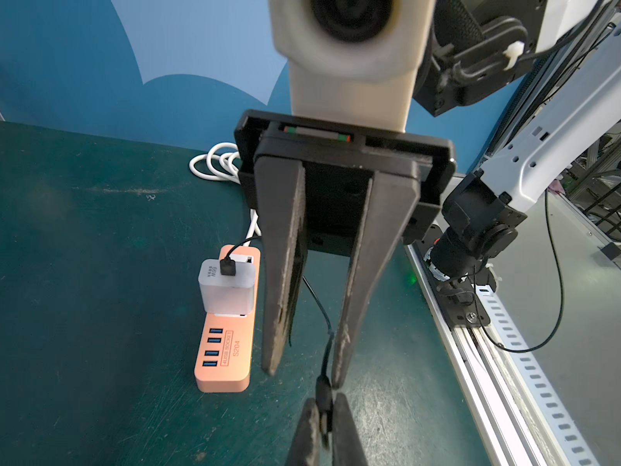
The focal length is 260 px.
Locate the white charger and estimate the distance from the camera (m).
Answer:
[227,282], 0.246 m

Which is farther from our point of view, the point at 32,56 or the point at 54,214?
the point at 32,56

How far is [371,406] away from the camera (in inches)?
10.25

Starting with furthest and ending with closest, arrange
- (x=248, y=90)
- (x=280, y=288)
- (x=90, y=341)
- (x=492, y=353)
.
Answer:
(x=248, y=90)
(x=492, y=353)
(x=90, y=341)
(x=280, y=288)

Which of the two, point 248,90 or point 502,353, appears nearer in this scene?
point 502,353

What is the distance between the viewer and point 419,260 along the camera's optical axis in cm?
42.0

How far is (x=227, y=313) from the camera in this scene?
272 mm

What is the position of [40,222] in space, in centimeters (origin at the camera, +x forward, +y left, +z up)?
(33.6, 32.6, 1.2)

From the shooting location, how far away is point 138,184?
1.337 feet

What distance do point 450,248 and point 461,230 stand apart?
3.9 centimetres

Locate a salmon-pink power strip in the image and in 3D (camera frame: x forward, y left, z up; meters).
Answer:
(223, 355), at (0.247, 0.082, -0.109)

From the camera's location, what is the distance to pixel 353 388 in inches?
10.61

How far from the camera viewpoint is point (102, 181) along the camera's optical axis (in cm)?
39.9

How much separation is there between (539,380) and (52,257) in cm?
61.2

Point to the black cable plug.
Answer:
[324,393]

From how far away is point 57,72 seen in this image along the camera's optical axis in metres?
0.435

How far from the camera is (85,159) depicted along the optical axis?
422mm

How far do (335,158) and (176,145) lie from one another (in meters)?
0.488

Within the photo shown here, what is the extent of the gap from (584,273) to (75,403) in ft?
2.633

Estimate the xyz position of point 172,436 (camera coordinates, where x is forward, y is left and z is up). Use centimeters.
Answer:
(21.9, 11.8, -16.3)
